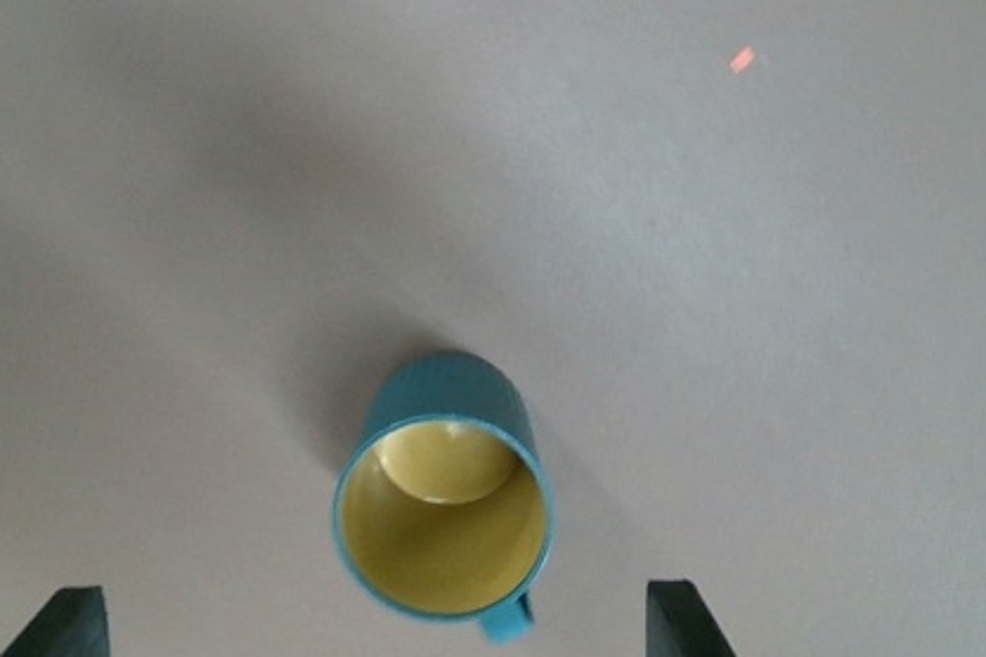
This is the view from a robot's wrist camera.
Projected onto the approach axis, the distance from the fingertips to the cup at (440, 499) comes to 9.6 inches.
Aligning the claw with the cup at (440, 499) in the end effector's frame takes 0.6 inches to the right and 2.9 inches down.
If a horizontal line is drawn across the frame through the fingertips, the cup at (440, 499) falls above it.
